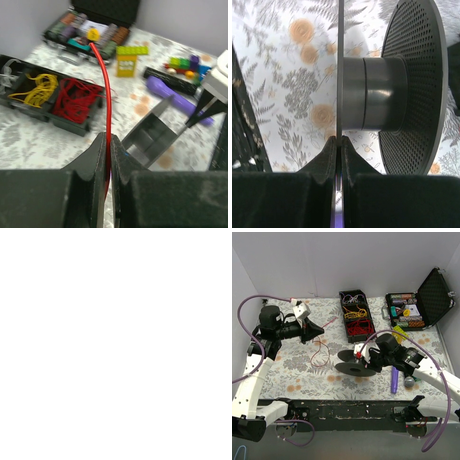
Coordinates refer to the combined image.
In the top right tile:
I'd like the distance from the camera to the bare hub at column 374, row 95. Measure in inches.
6.5 in
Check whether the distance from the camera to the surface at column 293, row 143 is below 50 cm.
Yep
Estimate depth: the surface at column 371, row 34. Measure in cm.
32.5 cm
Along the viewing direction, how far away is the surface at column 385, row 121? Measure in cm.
17.5 cm
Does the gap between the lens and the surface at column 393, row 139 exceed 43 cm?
Nope
